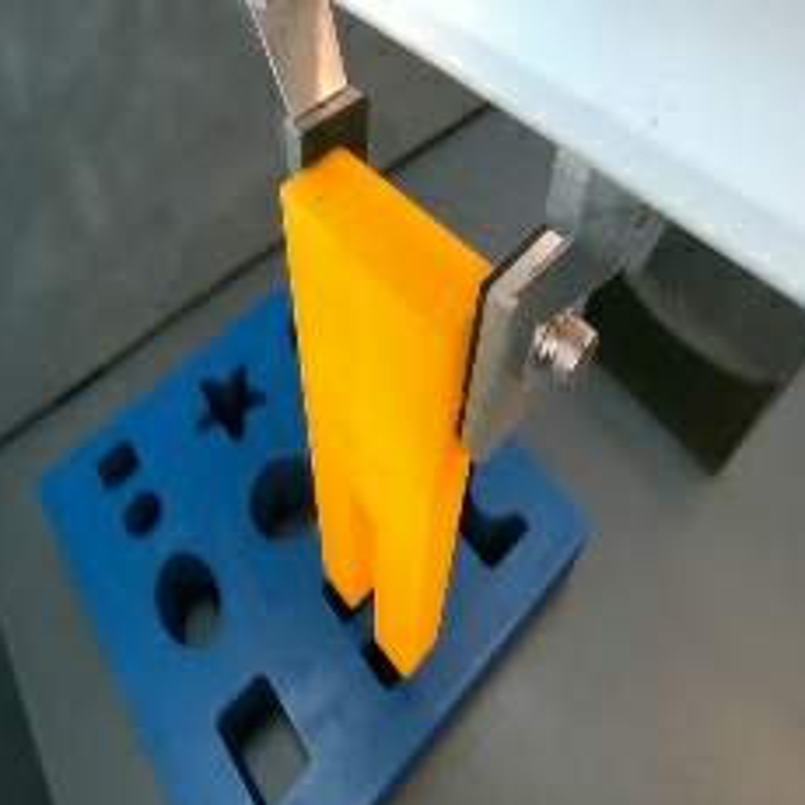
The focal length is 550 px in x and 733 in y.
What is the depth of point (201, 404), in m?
0.34
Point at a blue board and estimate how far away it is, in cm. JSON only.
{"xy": [190, 540], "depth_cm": 30.4}
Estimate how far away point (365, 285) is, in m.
0.12
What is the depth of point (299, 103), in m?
0.13
